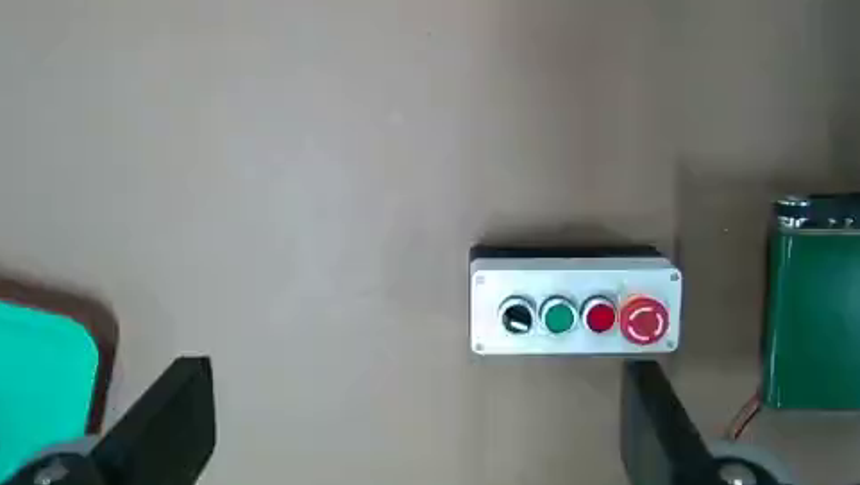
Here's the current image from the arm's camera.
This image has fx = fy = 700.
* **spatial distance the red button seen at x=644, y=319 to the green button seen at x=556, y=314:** 7 cm
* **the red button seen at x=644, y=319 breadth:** 4 cm
